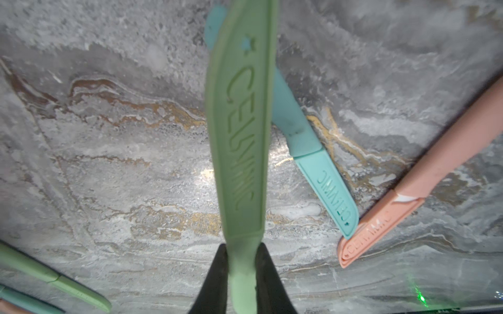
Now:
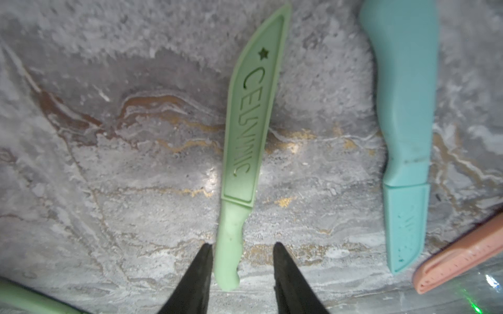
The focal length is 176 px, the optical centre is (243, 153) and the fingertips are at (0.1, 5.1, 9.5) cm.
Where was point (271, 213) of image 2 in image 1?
[200, 183]
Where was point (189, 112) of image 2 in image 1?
[120, 92]
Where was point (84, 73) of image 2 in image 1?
[40, 60]
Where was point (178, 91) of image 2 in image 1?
[109, 76]
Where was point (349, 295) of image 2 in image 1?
[287, 269]
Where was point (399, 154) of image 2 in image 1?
[282, 129]
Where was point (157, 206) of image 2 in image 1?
[108, 173]
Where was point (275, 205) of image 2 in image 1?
[202, 175]
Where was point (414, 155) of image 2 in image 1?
[292, 128]
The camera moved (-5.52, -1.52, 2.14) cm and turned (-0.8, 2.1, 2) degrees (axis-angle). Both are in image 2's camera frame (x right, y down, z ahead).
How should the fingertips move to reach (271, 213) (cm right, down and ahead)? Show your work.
Same point in image 1: (200, 183)
Lens distortion: small
Corrected for the turn = (200, 183) rotated by (0.8, -2.1, -2) degrees = (194, 182)
Parallax in x = 194 - 271 = -77 px
Pixels from centre = 194 - 243 = -49 px
Depth = (focal length * move right - pixels from centre * move ahead) / parallax = (176 * (-5.52) - (-49) * 2.14) / (-77) = (-971.52 - (-104.86)) / (-77) = -866.66 / (-77) = 11.3 cm
Right of the camera ~ 1.8 cm
Down from the camera ~ 3.6 cm
Offset = (right, down, depth) - fingertips = (1.8, 3.6, 11.3) - (0.1, 5.1, 9.5) = (1.7, -1.5, 1.8) cm
Between the fingers? no
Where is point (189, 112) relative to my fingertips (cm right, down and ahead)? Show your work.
Same point in image 1: (120, 92)
Lens distortion: small
Corrected for the turn = (120, 92) rotated by (0.8, -2.1, -2) degrees = (107, 92)
Parallax in x = 107 - 189 = -82 px
Pixels from centre = 107 - 243 = -136 px
Depth = (focal length * move right - pixels from centre * move ahead) / parallax = (176 * (-5.52) - (-136) * 2.14) / (-82) = (-971.52 - (-291.04)) / (-82) = -680.48 / (-82) = 8.3 cm
Right of the camera = (x - centre x) * depth / focal length = (189 - 243) * 8.3 / 176 = -2.5 cm
Down from the camera = (y - centre y) * depth / focal length = (112 - 153) * 8.3 / 176 = -1.9 cm
Offset = (right, down, depth) - fingertips = (-2.5, -1.9, 8.3) - (0.1, 5.1, 9.5) = (-2.6, -7.0, -1.2) cm
Between the fingers? no
